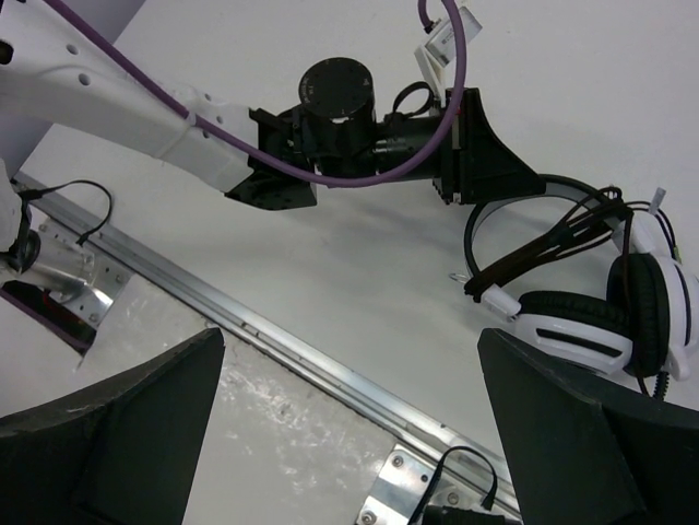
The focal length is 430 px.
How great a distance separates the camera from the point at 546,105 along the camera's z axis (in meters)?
0.514

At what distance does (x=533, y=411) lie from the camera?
4.11 inches

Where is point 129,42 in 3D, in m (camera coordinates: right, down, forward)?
(-0.391, -0.387, 0.737)

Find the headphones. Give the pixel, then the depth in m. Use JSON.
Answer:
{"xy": [595, 317], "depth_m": 0.338}

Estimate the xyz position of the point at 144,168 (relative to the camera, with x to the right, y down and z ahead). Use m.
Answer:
(-0.314, -0.144, 0.637)

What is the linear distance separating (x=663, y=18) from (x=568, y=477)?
635 millimetres

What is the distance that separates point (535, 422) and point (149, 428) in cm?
9.0

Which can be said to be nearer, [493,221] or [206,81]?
[493,221]

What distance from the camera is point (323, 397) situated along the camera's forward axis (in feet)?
1.531

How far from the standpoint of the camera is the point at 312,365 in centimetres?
48.4

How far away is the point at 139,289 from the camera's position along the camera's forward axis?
568mm

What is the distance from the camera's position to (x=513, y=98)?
527 millimetres

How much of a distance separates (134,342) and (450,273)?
404 millimetres

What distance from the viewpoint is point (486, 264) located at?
0.474m

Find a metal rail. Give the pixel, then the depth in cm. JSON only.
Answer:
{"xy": [328, 366], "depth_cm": 47.9}

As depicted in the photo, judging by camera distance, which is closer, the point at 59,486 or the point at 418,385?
the point at 59,486

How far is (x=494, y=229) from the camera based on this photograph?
48.3cm

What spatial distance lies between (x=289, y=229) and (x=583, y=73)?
1.334 ft

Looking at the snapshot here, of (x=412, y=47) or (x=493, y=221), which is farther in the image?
(x=412, y=47)
